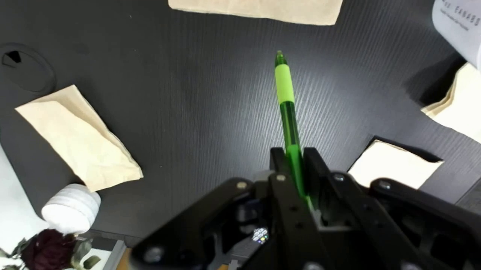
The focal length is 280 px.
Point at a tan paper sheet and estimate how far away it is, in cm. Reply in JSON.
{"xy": [316, 12], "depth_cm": 26.4}
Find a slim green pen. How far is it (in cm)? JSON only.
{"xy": [283, 71], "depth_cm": 18.9}
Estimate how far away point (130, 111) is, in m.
0.367
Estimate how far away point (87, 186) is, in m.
0.460
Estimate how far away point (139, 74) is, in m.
0.330
